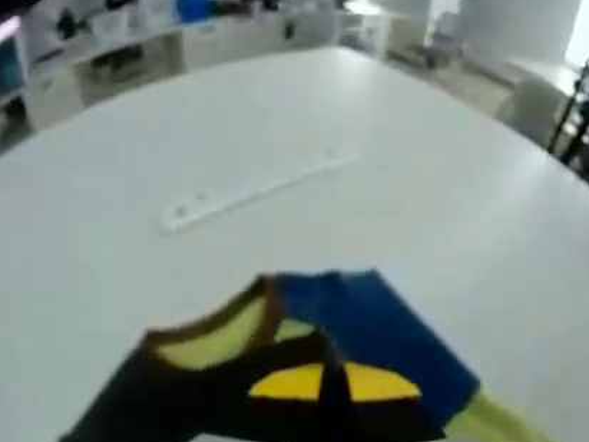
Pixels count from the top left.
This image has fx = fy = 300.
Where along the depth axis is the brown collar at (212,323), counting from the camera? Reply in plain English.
About 25.5 centimeters from the camera.
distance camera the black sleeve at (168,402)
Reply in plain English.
Somewhere near 19.6 centimeters.
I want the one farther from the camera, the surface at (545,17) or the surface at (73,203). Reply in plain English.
the surface at (545,17)
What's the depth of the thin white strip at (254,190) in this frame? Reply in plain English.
Somewhere near 38.8 centimeters.
